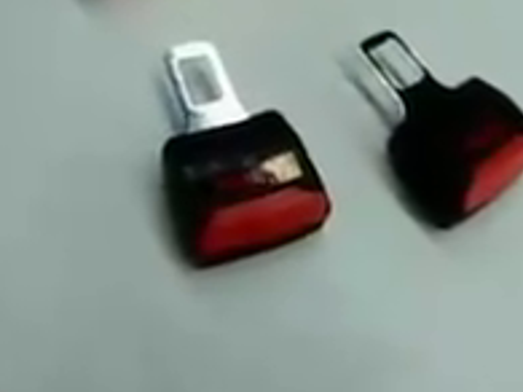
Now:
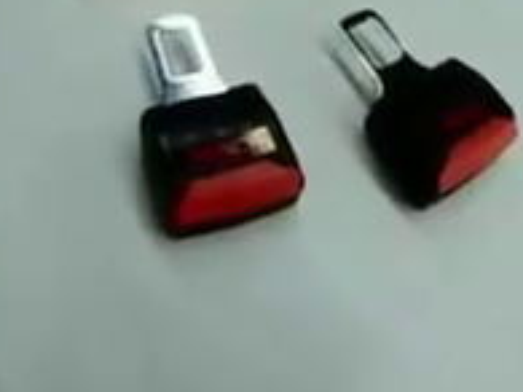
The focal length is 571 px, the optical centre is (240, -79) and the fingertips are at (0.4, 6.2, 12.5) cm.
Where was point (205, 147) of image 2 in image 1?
[230, 176]
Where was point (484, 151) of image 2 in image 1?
[507, 170]
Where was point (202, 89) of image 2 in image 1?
[224, 118]
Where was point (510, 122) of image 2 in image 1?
out of view
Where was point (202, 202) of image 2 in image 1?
[227, 231]
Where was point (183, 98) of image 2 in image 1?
[205, 126]
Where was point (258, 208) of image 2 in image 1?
[284, 234]
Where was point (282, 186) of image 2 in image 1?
[308, 212]
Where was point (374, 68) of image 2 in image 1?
[395, 90]
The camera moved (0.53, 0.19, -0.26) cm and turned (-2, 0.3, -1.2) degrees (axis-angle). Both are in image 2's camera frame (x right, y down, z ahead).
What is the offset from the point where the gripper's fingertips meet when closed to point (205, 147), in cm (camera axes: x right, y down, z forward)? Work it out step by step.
Match in image 1: (230, 176)
Lens distortion: large, but it mostly cancels out here
With the camera's turn undone = (230, 176) rotated by (2, -0.3, 1.2) degrees = (222, 152)
Shift in x = 222 − 205 = 17 px
Pixels from centre = 222 − 240 = -18 px
Depth = (focal length × move right − pixels from centre × move ahead) / shift = (571 × 0.53 − (-18) × (-0.26)) / 17 = (302.63 − 4.68) / 17 = 297.95 / 17 = 17.5 cm
Right of the camera ≈ -1.1 cm
Down from the camera ≈ 7.3 cm
Offset = (right, down, depth) − fingertips = (-1.1, 7.3, 17.5) − (0.4, 6.2, 12.5) = (-1.5, 1.1, 5.0) cm
Is that point where the fingertips would close? no
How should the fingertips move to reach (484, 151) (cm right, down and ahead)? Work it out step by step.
Match in image 1: (507, 170)
Lens distortion: too large to triangulate
Depth ≈ 19.7 cm
Right of the camera ≈ 9.6 cm
Down from the camera ≈ 9.1 cm
Offset = (right, down, depth) − fingertips = (9.6, 9.1, 19.7) − (0.4, 6.2, 12.5) = (9.2, 2.9, 7.2) cm
Is that point where the fingertips would close? no
